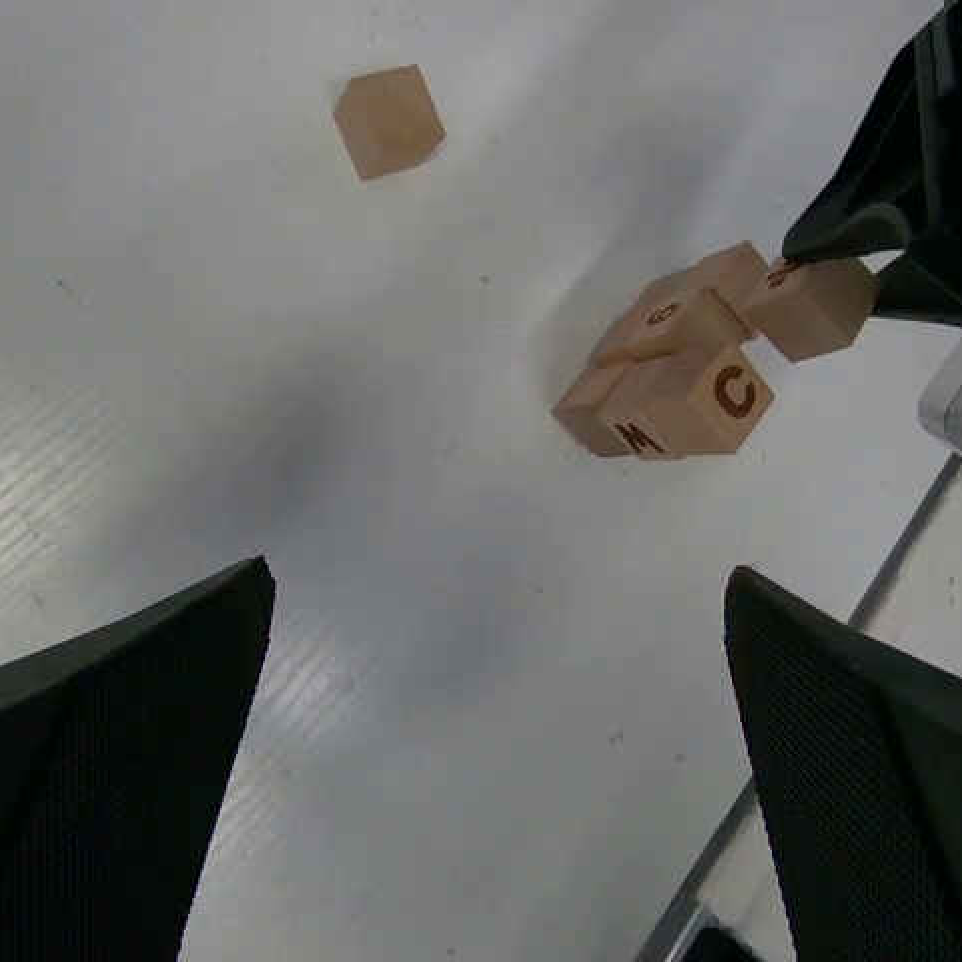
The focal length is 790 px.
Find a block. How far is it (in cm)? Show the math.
Location: (387, 119)
Opposite edges: (344, 138), (431, 103)
Size in the image = sqrt((431 - 344)^2 + (138 - 103)^2) = 94 px
Actual size: about 3.8 cm
Depth = focal length * actual size / size in the image = 790 * 3.8 / 94 = 31.9 cm
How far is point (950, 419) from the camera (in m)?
0.142
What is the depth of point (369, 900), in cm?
32.3
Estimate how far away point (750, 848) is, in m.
0.408
